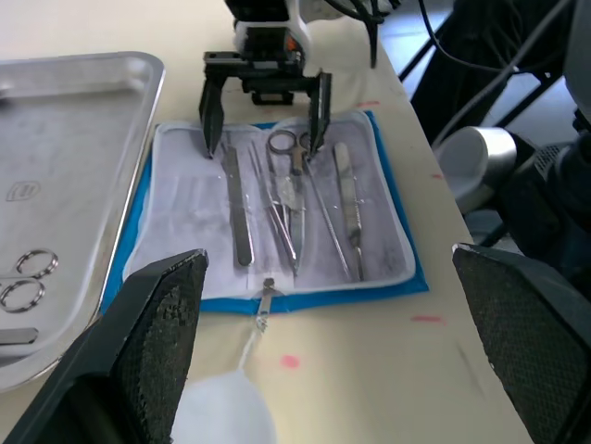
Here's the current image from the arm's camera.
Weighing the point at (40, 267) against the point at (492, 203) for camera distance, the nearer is the point at (40, 267).
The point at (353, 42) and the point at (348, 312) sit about 29.3 cm from each other.
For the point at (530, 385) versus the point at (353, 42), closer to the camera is the point at (530, 385).
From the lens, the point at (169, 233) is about 24.1 cm away.
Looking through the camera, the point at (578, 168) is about 31.5 cm away.
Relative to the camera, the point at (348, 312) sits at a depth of 20.9 cm.
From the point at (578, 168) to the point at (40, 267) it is 42.9 cm.
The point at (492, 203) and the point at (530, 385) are 41.3 cm apart.
